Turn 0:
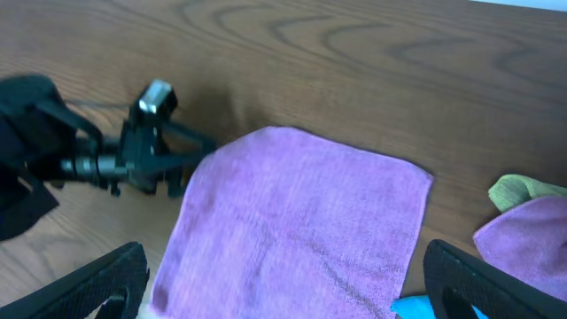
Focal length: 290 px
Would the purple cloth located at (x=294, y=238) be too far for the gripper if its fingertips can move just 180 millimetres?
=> Yep
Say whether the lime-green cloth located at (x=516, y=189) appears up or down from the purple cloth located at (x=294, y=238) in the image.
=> Up
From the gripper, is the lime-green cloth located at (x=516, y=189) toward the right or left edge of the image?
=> Right
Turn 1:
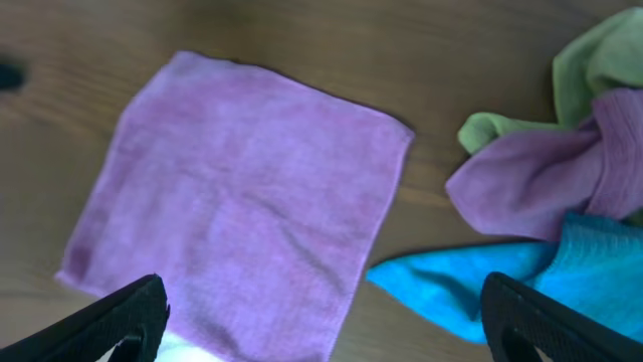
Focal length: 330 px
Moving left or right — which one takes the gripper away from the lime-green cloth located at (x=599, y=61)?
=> Left
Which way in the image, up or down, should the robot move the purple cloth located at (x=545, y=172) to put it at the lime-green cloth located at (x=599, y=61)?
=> Up
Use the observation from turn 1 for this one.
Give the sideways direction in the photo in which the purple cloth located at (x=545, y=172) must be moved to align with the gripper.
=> Left
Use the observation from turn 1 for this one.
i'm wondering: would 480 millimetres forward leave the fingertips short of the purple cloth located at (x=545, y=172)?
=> Nope
